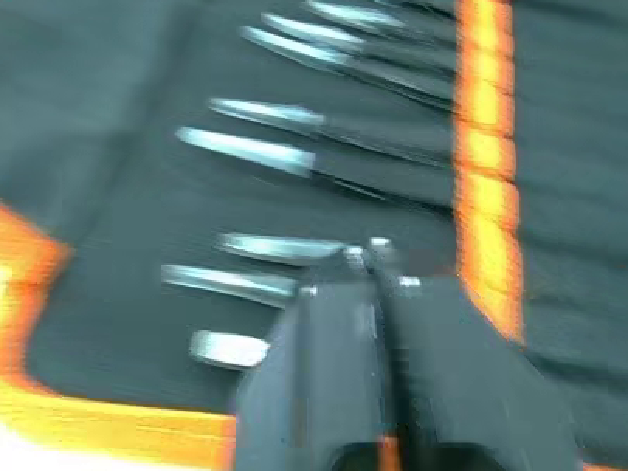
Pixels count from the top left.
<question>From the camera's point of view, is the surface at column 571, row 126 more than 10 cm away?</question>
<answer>yes</answer>
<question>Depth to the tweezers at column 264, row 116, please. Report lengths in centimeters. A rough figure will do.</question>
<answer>about 17 cm</answer>
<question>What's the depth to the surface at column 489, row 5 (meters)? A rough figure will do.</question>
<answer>about 0.20 m</answer>
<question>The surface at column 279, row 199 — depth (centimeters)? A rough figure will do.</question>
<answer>about 15 cm</answer>
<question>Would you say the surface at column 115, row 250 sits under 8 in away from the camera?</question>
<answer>yes</answer>
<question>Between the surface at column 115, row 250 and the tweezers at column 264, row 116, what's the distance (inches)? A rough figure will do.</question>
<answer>about 2 in</answer>
